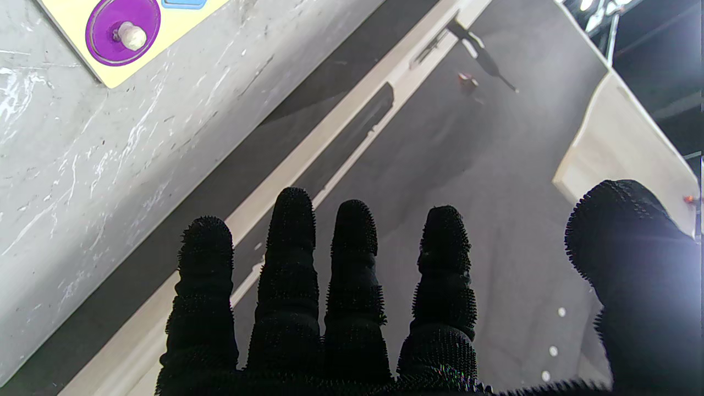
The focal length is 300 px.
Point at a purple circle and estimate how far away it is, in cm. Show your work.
Pixel: (123, 56)
Opposite edges: (86, 33), (157, 33)
Size in pixels = 157 − 86 = 71 px
Real size ≈ 4.3 cm
Depth = focal length × real size ÷ size in pixels = 300 × 4.3 ÷ 71 = 18.2 cm
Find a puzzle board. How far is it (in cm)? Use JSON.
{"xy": [179, 21], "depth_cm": 20.7}
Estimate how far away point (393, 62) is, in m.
0.66
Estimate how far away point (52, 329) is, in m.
0.37
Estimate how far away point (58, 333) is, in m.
0.38
